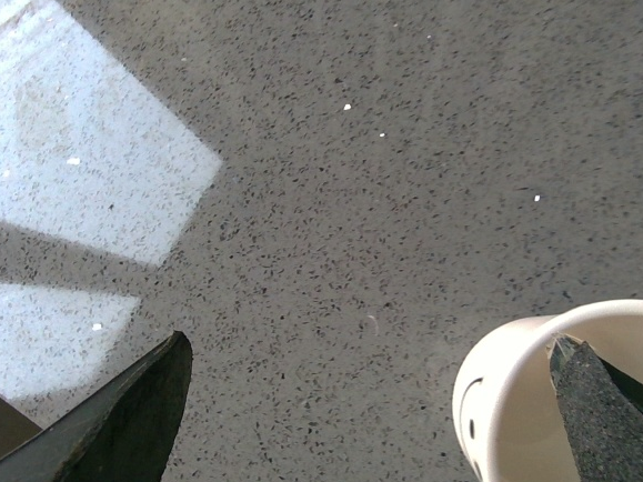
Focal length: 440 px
(1) Depth of the point at (321, 269) from the viewer? Report lengths in m. Leave out the unit.
Solution: 0.225
(2) How far away from the viewer does the point at (66, 392) sit? Report lengths in m. Leave out the unit.
Solution: 0.229
(3) Is the point at (170, 322) nearer to the camera than the point at (130, 126), or the other way round?
Solution: point at (170, 322)
